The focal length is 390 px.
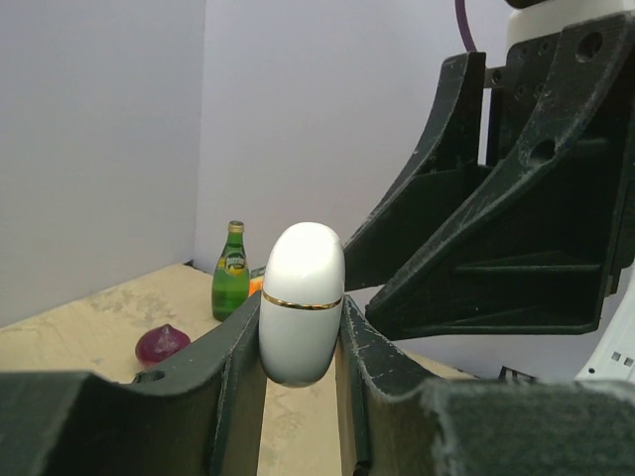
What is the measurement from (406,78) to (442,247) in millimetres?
607

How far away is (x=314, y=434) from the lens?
500 mm

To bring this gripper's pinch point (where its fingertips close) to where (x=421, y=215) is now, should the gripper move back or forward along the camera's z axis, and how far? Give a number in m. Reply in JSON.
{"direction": "forward", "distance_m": 0.028}

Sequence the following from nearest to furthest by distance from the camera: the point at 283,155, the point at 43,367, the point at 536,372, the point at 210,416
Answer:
the point at 210,416
the point at 43,367
the point at 536,372
the point at 283,155

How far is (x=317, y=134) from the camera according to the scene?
0.75 meters

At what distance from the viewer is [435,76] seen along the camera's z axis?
63.3 centimetres

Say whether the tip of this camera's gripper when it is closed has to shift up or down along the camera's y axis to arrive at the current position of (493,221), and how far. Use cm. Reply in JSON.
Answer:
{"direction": "up", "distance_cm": 3.1}

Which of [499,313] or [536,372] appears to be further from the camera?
[536,372]

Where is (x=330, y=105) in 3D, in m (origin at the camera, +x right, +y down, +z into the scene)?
(0.013, -0.254, 0.723)

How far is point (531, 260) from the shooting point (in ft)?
0.43

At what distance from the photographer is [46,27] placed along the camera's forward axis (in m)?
0.55

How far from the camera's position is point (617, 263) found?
136 mm

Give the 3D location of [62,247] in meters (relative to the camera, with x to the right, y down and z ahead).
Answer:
(-0.449, 0.011, 0.657)

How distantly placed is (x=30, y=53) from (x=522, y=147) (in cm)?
67.9

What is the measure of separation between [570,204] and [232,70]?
0.80 m

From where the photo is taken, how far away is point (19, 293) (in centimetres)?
61.4

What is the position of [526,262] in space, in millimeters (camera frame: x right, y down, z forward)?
(69, 7, 131)

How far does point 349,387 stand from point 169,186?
85.0 cm

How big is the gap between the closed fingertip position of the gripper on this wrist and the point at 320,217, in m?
0.64

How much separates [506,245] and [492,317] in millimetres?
27

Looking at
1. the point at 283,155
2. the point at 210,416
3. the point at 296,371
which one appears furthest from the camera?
the point at 283,155

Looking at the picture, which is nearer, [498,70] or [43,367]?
[498,70]

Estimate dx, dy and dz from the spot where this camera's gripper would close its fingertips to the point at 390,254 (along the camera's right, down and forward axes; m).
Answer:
(0.039, -0.018, 0.029)

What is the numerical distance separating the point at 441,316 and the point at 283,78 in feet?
2.35

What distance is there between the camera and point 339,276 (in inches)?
4.16

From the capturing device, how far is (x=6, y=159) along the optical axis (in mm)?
551

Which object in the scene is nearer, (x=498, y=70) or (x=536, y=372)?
(x=498, y=70)
